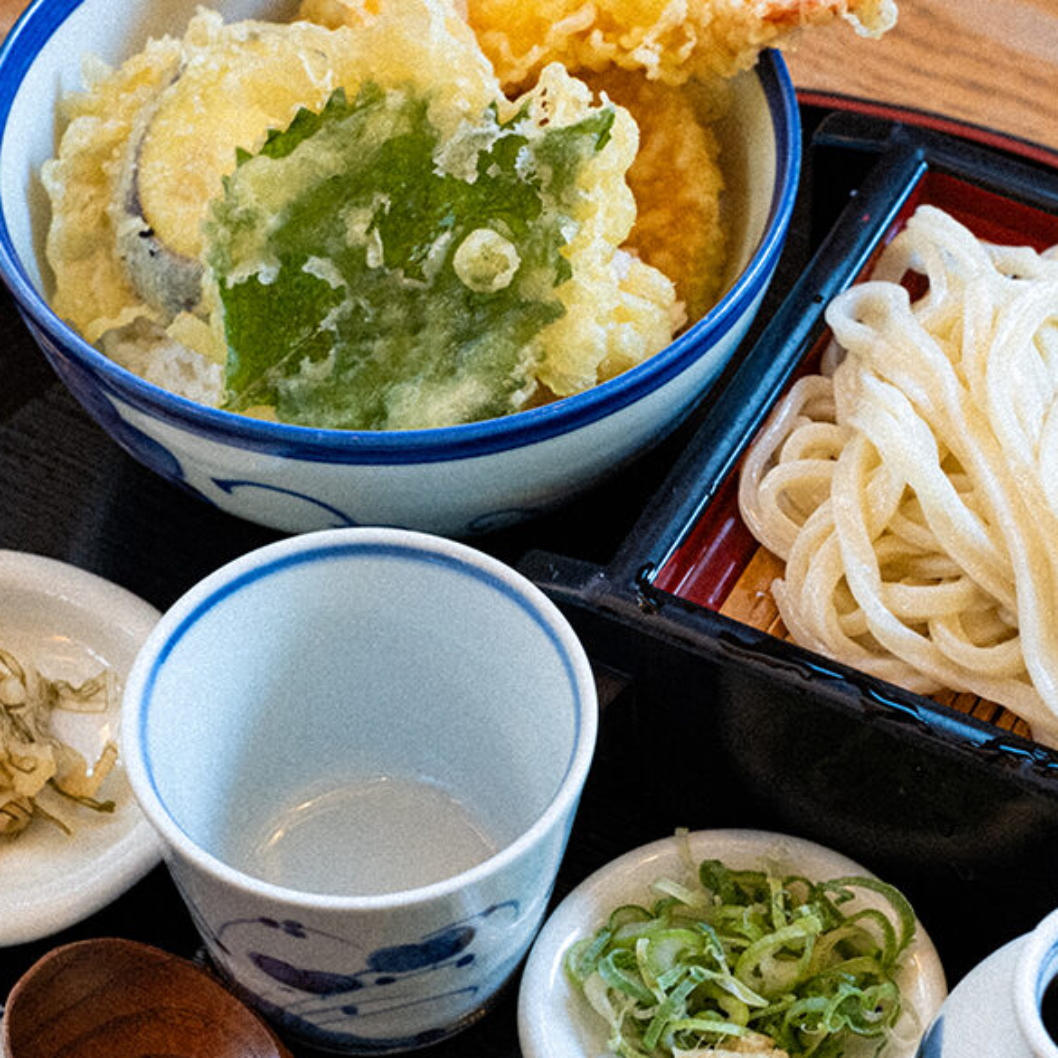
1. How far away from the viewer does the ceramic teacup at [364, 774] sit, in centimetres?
Approximately 53.7 centimetres.
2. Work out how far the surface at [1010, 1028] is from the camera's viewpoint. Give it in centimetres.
Approximately 43.2 centimetres.
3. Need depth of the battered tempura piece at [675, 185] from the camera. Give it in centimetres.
Approximately 57.0 centimetres.
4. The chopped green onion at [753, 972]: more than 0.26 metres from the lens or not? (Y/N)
Y.
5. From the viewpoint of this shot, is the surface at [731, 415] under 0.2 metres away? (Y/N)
N.
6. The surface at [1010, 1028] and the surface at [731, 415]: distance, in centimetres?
Approximately 16.1 centimetres.
